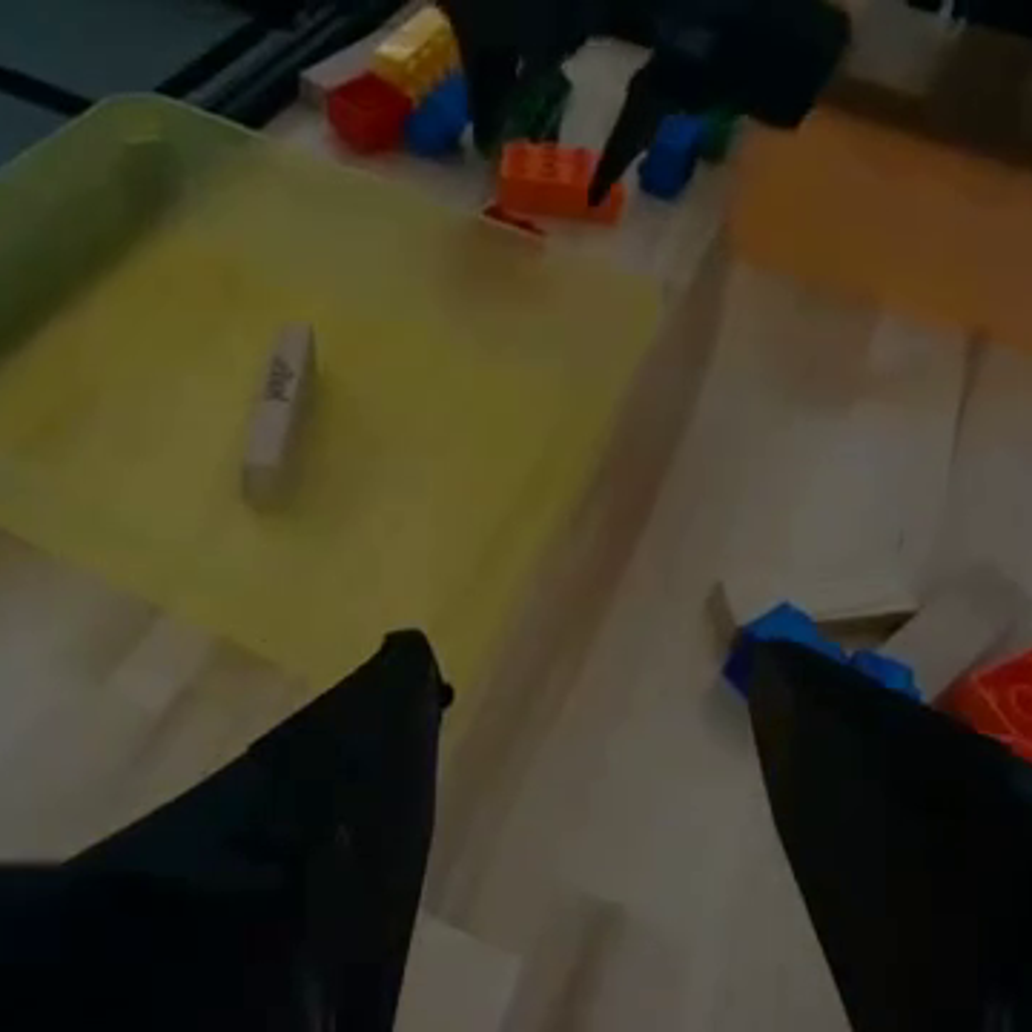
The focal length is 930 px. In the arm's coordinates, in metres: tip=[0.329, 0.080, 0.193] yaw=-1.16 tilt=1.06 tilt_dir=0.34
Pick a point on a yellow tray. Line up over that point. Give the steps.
Yellow tray: pixel (32, 348)
Where the gripper would land: below the image
Gap right in the image ~ -0.199 m
Gap up in the image ~ 0.251 m
Image right, in the arm's axes = (cos(yaw), sin(yaw)) = (cos(-1.16), sin(-1.16)) = (0.399, -0.917)
Image up, in the arm's axes = (-sin(yaw), cos(yaw)) = (0.917, 0.399)
Move = gap right * image right + gap up * image up = -0.199 * (0.399, -0.917) + 0.251 * (0.917, 0.399) = (0.151, 0.283) m
New position = tip + move = (0.329, 0.080) + (0.151, 0.283) = (0.480, 0.363) m
Length of the move = sqrt(0.151**2 + 0.283**2) = 0.321 m
Lined up before the move (within 0.02 m)? 0.321 >= 0.02, so no
